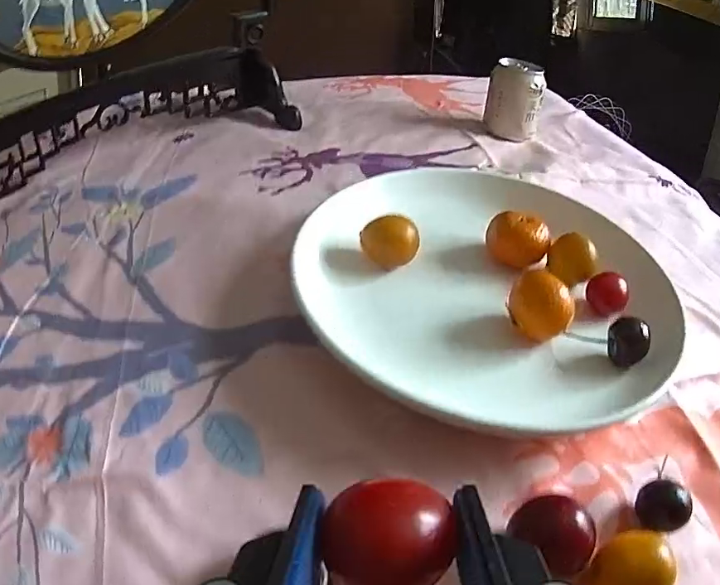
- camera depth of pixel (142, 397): 10.3 inches
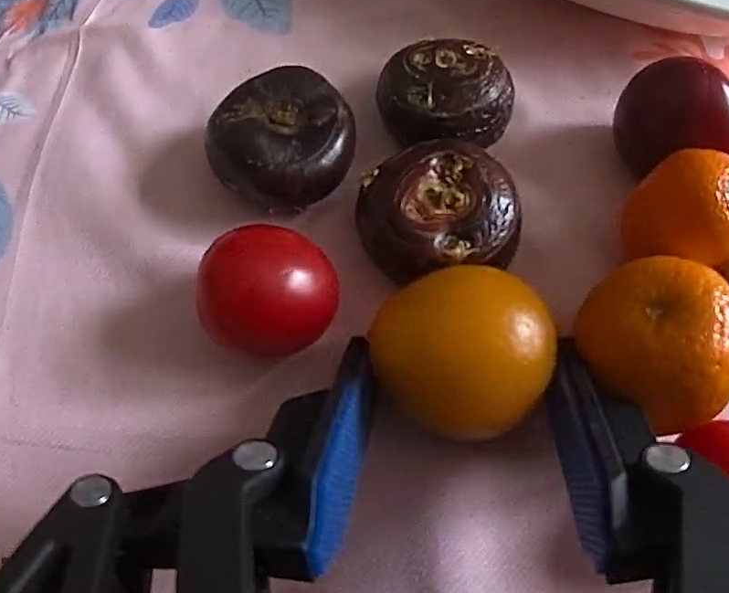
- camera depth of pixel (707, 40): 7.1 inches
